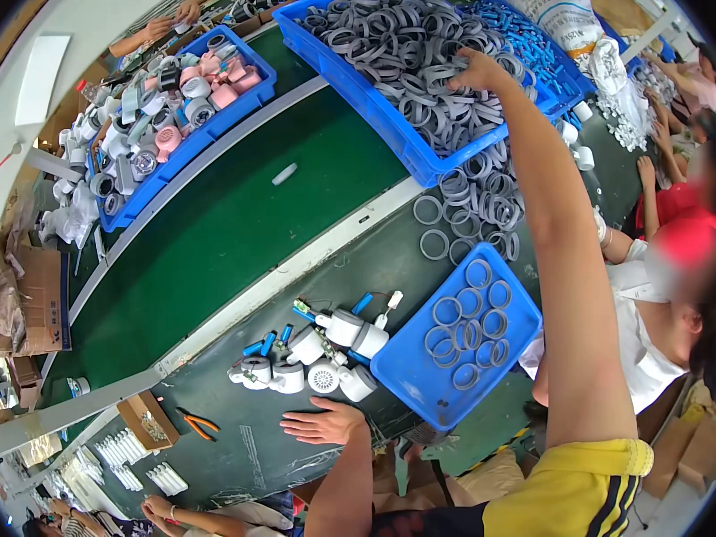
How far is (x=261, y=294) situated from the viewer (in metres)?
0.527

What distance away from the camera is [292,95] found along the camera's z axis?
543mm

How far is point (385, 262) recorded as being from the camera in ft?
1.751

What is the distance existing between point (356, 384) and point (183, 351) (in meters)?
0.405

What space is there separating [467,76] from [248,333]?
2.043 ft

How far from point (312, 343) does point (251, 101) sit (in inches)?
21.16

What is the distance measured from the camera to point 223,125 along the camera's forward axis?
1.689ft

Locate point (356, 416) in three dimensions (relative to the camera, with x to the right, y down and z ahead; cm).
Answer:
(-0.2, 29.5, 49.3)

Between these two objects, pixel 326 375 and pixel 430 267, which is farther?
pixel 430 267

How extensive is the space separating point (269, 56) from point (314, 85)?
0.234m

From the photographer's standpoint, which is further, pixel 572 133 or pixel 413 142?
pixel 572 133

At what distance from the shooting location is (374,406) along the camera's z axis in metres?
0.518

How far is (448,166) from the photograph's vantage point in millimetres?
430

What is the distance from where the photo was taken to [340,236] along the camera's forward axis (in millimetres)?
536

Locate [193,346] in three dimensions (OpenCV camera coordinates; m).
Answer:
(-0.369, 0.175, 0.521)

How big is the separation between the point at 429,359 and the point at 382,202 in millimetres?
322

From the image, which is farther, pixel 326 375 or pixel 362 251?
pixel 362 251

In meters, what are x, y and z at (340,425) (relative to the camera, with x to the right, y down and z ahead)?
(-0.032, 0.313, 0.485)

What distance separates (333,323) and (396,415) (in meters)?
0.251

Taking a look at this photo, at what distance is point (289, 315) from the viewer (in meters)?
0.531

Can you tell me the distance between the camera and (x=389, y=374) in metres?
0.484
